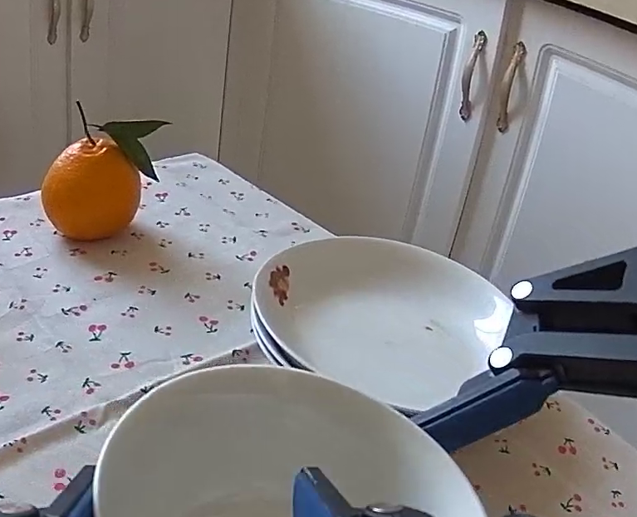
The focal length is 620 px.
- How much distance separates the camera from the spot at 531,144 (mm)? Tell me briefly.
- In this image, the depth of the spot at 531,144 is roughly 888 mm.
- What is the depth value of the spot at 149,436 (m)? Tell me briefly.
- From the viewpoint of this photo, the spot at 149,436 is 0.155 m away.
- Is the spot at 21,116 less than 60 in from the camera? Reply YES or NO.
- YES
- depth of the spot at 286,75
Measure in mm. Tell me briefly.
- The depth of the spot at 286,75 is 1215 mm.
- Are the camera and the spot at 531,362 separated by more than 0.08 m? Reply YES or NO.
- YES
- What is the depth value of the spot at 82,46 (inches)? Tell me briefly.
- The spot at 82,46 sits 41.9 in from the camera.
